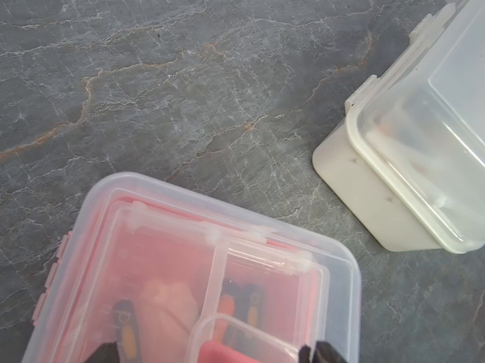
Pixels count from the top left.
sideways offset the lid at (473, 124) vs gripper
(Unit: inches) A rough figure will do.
I'd say 7 inches right.
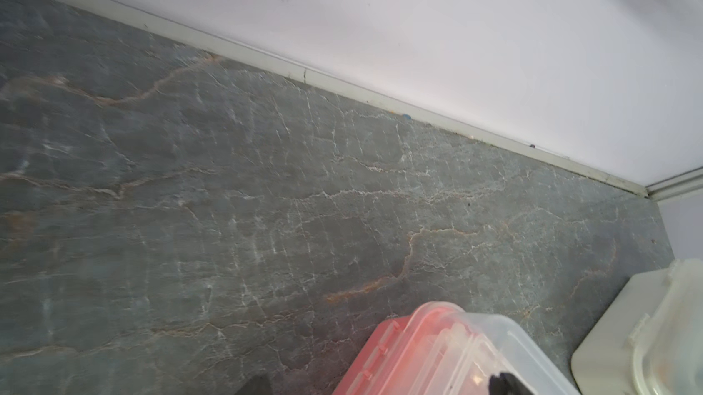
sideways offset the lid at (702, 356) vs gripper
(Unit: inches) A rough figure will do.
I'd say 11 inches right.
